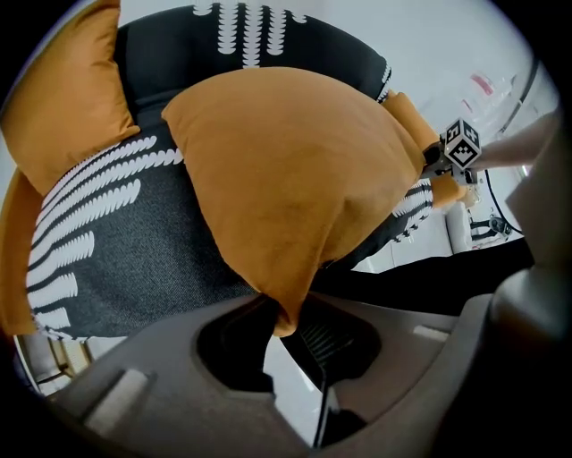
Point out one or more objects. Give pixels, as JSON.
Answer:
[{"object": "cushion", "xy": [287, 170]}]

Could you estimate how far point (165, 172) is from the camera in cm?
17.7

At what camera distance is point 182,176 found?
18.1 centimetres

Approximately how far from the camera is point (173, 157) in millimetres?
187

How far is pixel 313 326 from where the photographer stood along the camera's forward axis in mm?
76

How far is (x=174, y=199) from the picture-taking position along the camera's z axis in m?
0.17

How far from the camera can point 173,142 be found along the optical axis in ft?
0.64

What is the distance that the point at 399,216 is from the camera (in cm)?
31.0

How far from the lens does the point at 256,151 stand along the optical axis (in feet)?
0.40
